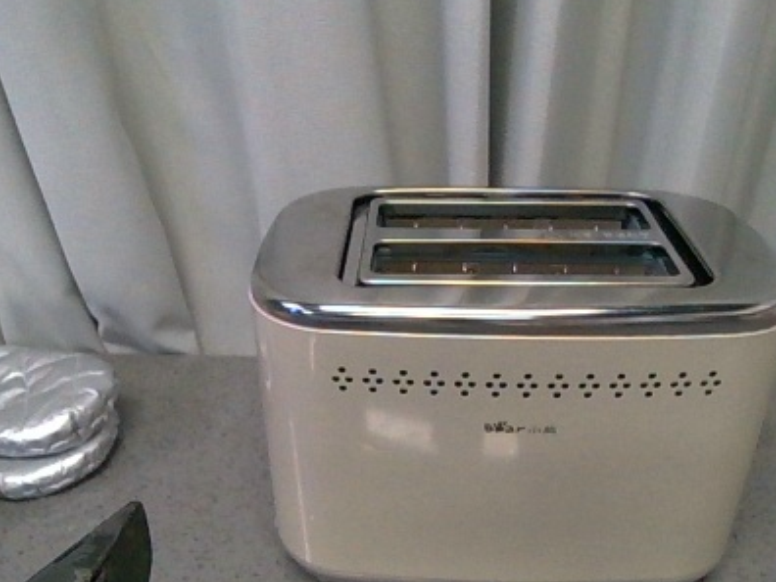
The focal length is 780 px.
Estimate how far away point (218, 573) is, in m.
0.43
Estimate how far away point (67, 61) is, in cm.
49.4
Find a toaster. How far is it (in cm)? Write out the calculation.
Location: (516, 379)
Endpoints: (263, 390), (771, 390)
Size in pixels = 771 - 263 = 508 px
Real size ≈ 22.6 cm
Distance from the camera = focal length · real size / size in pixels = 780 · 22.6 / 508 = 34.7 cm
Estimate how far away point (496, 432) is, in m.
0.34
